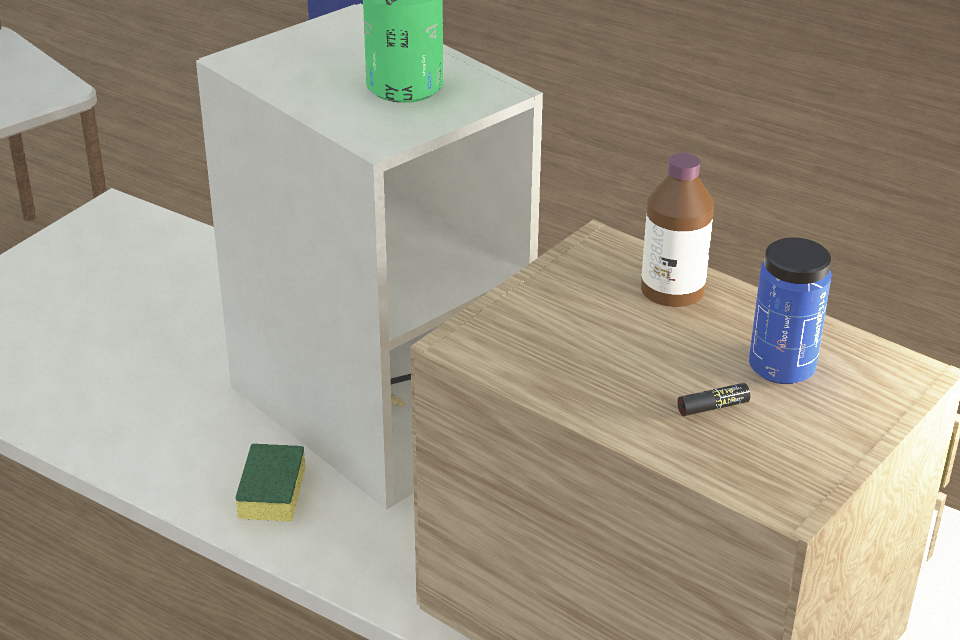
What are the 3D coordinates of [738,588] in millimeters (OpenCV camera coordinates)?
(224, 232, 1357)

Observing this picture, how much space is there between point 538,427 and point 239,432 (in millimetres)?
620

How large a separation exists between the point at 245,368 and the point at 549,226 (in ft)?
5.341

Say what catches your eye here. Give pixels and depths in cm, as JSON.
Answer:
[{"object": "bottle", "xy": [677, 235], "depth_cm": 151.4}, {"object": "battery", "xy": [713, 399], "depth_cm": 141.5}]

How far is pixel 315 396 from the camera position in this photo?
1.849 meters

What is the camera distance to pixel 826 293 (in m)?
1.410

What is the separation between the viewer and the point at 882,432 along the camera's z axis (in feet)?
4.600

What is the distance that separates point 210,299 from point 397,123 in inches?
25.23

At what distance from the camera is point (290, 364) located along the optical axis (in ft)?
6.121

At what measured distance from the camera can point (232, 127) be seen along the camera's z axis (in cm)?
174.7

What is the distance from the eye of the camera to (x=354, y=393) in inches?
69.88

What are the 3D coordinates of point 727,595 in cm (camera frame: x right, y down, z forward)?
(21.6, 24.1, 137.0)

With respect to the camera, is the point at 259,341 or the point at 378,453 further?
the point at 259,341

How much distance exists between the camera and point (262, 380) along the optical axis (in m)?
1.939

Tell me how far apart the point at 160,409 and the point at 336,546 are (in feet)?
1.132

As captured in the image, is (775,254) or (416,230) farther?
(416,230)

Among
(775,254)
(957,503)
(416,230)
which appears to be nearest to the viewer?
(775,254)

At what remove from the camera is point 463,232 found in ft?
6.169
